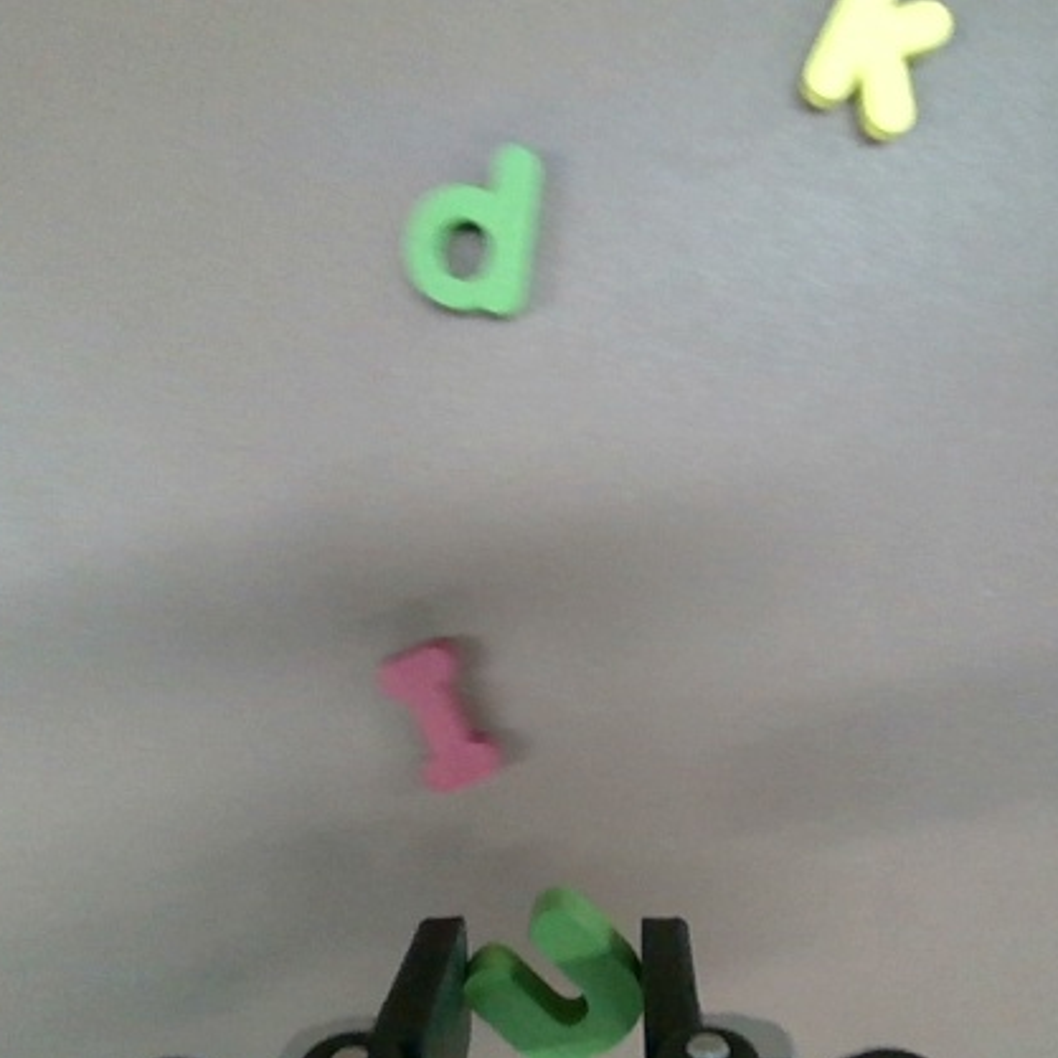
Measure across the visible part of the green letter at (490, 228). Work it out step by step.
Actual span ≈ 2.5 cm
Edge pixels: (411, 218), (534, 234)
Span in the image = √((534 - 411)² + (234 - 218)²) = 124 px
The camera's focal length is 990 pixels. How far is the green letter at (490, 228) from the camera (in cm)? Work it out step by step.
Depth = focal length · actual span / span in the image = 990 · 2.5 / 124 = 20.0 cm
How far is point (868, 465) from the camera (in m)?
0.209
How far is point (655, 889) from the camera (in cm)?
23.0
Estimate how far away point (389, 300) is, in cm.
20.4
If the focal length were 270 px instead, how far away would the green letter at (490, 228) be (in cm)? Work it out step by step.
Depth = focal length · actual span / span in the image = 270 · 2.5 / 124 = 5.4 cm
